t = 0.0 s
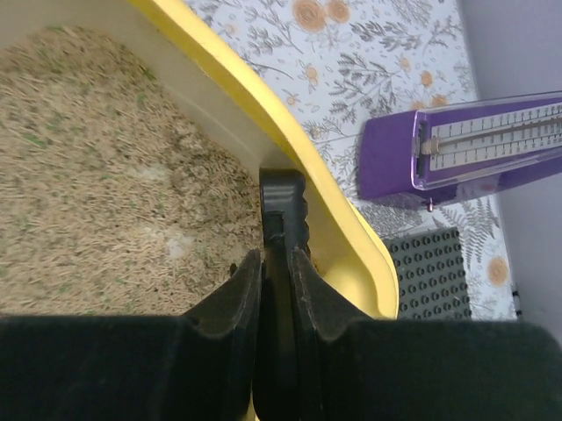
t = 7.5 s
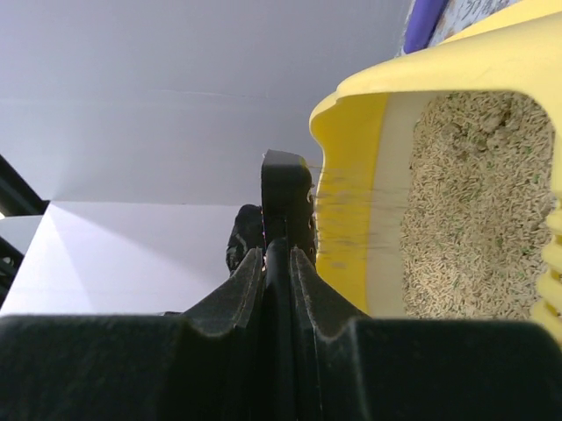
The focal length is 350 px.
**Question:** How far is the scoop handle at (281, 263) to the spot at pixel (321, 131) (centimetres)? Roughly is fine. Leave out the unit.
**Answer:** 24

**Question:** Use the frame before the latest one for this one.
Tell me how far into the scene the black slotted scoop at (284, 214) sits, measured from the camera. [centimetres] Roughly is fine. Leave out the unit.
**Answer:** 19

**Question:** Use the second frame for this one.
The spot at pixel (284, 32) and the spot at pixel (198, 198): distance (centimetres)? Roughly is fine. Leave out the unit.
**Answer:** 60

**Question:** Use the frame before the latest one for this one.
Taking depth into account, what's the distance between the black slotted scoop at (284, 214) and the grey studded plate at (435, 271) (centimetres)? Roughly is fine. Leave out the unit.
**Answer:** 28

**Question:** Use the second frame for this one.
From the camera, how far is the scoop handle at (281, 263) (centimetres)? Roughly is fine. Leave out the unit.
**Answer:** 14

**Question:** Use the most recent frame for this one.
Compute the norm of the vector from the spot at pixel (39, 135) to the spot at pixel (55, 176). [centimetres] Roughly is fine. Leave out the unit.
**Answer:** 18

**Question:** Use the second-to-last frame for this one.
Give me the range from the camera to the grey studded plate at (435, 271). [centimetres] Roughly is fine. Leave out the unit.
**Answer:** 39

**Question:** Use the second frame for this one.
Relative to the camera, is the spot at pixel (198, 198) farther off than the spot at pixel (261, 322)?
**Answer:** yes

